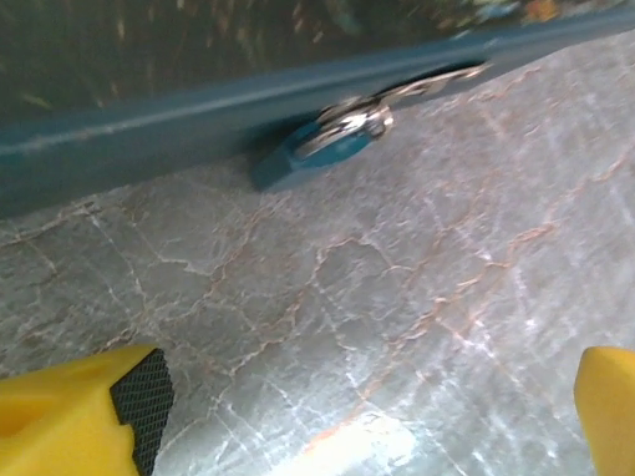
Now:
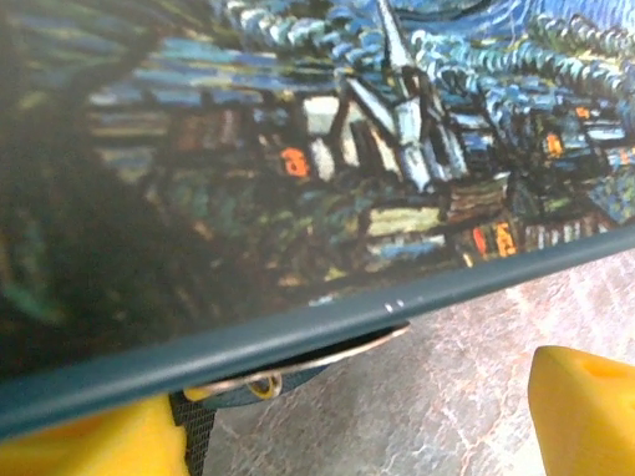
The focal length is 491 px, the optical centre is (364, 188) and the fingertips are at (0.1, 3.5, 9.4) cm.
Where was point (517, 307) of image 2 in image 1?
[495, 134]
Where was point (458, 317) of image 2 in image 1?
[444, 132]
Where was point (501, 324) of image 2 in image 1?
[480, 145]
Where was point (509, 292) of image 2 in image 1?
[490, 122]
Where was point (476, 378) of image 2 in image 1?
[454, 181]
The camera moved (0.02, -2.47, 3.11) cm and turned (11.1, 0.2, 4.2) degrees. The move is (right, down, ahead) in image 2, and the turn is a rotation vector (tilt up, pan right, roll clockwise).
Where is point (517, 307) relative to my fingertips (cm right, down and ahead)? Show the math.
In image 1: (495, 134)
Lens distortion: small
Corrected for the turn = (495, 134) rotated by (-11.1, -0.2, -4.2) degrees = (492, 220)
Shift in y = 220 - 307 = -87 px
Pixels from centre = 220 - 188 = 32 px
Depth = (focal length × move down - pixels from centre × move ahead) / shift = (491 × (-2.47) - 32 × 3.11) / (-87) = (-1212.77 - 99.52) / (-87) = -1312.29 / (-87) = 15.1 cm
Right of the camera = (x - centre x) × depth / focal length = (517 - 364) × 15.1 / 491 = 4.7 cm
Down from the camera = (y - centre y) × depth / focal length = (307 - 188) × 15.1 / 491 = 3.7 cm
Offset = (right, down, depth) - fingertips = (4.7, 3.7, 15.1) - (0.1, 3.5, 9.4) = (4.6, 0.2, 5.7) cm
If I closed now, would that point be between the fingertips? no
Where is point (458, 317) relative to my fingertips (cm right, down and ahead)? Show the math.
In image 1: (444, 132)
Lens distortion: small
Corrected for the turn = (444, 132) rotated by (-11.1, -0.2, -4.2) degrees = (441, 222)
Shift in y = 222 - 317 = -95 px
Pixels from centre = 222 - 188 = 34 px
Depth = (focal length × move down - pixels from centre × move ahead) / shift = (491 × (-2.47) - 34 × 3.11) / (-95) = (-1212.77 - 105.74) / (-95) = -1318.51 / (-95) = 13.9 cm
Right of the camera = (x - centre x) × depth / focal length = (458 - 364) × 13.9 / 491 = 2.7 cm
Down from the camera = (y - centre y) × depth / focal length = (317 - 188) × 13.9 / 491 = 3.7 cm
Offset = (right, down, depth) - fingertips = (2.7, 3.7, 13.9) - (0.1, 3.5, 9.4) = (2.6, 0.2, 4.5) cm
If I closed now, would that point be between the fingertips? no
